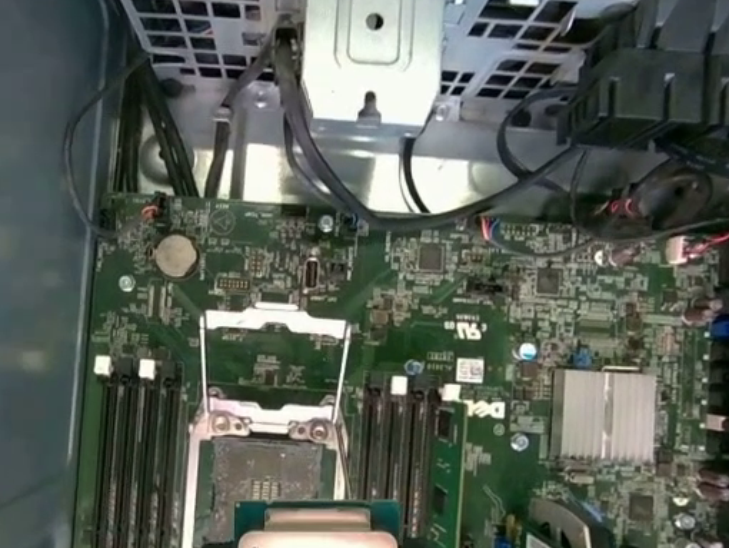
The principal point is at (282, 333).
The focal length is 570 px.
Input: Output the position of the finned silver heatsink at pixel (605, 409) relative to the camera: x, y, z in m, axes x right, y forward, z up.
Output: [0.151, 0.263, -0.036]
